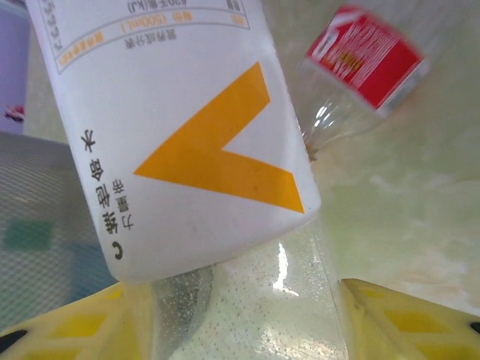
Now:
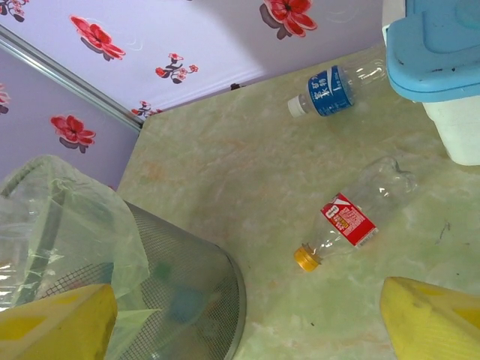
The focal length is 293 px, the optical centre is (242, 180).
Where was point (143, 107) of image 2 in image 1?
out of view
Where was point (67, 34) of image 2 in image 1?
out of view
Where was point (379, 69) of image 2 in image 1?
out of view
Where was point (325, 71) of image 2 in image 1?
out of view
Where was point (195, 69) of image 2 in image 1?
out of view
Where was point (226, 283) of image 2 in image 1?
hidden
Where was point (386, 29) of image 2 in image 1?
out of view
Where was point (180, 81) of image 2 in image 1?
out of view
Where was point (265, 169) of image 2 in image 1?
hidden
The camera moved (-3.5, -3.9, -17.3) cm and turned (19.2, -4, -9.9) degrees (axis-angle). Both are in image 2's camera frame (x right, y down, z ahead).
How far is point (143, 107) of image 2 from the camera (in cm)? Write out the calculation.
Match in image 1: out of view, so can't triangulate
Estimated depth ≈ 84.8 cm
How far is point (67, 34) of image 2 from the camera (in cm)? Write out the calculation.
Match in image 1: out of view, so can't triangulate
Estimated depth ≈ 63.9 cm
